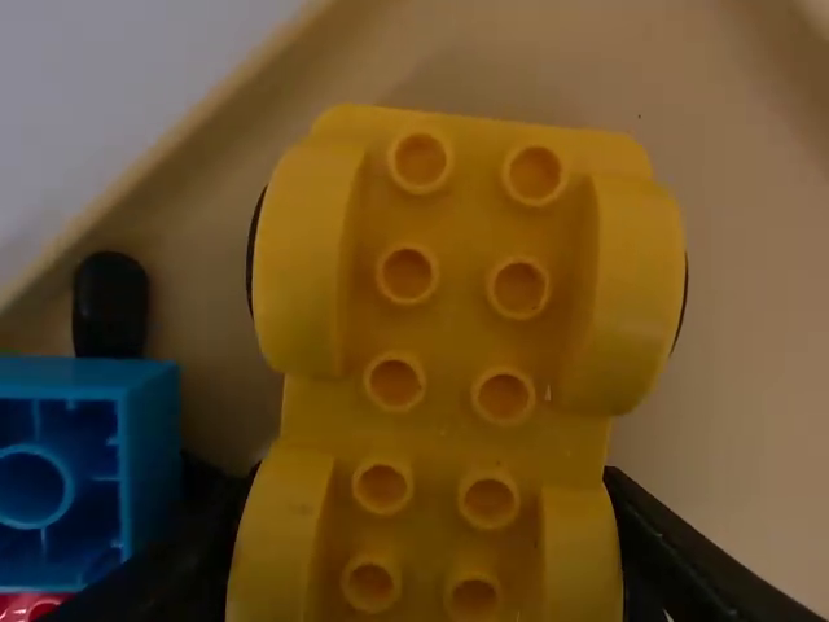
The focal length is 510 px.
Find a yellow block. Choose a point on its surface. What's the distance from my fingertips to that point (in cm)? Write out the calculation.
Where the fingertips would meet: pixel (428, 499), depth ≈ 9.5 cm
Yellow block: pixel (450, 340), depth ≈ 7.2 cm
Ahead = object depth - fingertip depth = 7.2 - 9.5 = -2.3 cm
Right of the fingertips ≈ 0.3 cm
Down from the fingertips ≈ -3.1 cm
Straight-line distance = sqrt(ahead^2 + right^2 + down^2) = sqrt((-2.3)^2 + 0.3^2 + (-3.1)^2) = 3.9 cm
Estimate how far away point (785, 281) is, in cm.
9.3
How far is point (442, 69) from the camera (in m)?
0.092
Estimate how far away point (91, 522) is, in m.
0.079
